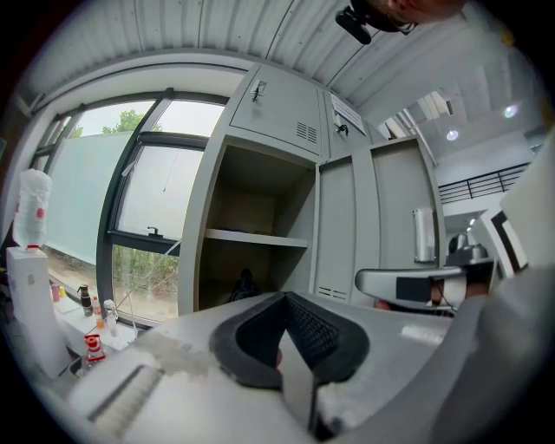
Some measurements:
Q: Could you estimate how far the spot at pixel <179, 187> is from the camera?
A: 80.3 cm
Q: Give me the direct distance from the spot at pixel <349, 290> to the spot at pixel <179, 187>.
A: 111.3 cm
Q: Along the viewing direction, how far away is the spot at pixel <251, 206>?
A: 66.4 cm
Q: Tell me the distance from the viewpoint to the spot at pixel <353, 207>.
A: 25.0 cm
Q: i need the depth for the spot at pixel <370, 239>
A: 20.8 cm
